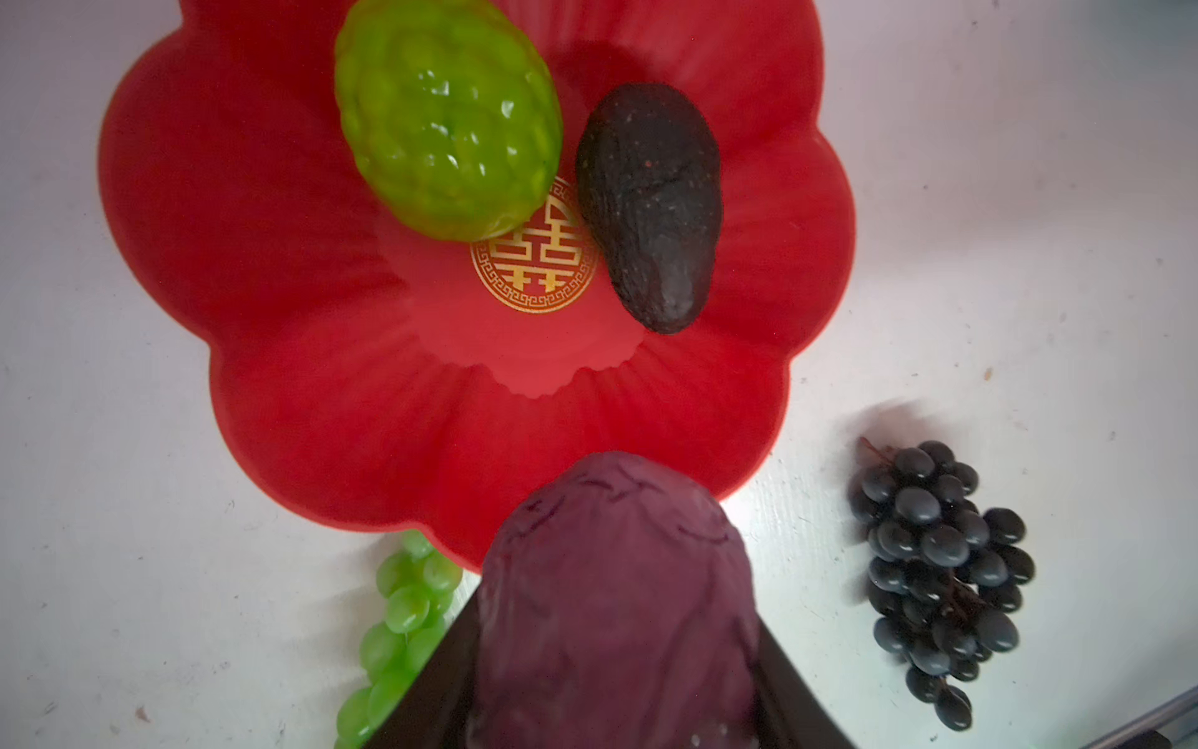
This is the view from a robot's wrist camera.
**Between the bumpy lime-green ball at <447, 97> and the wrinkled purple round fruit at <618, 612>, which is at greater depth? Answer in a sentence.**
The bumpy lime-green ball is the farther one.

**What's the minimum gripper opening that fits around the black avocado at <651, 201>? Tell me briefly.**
Maybe 2.1 in.

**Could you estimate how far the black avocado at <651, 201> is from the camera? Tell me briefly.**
Approximately 6.0 in.

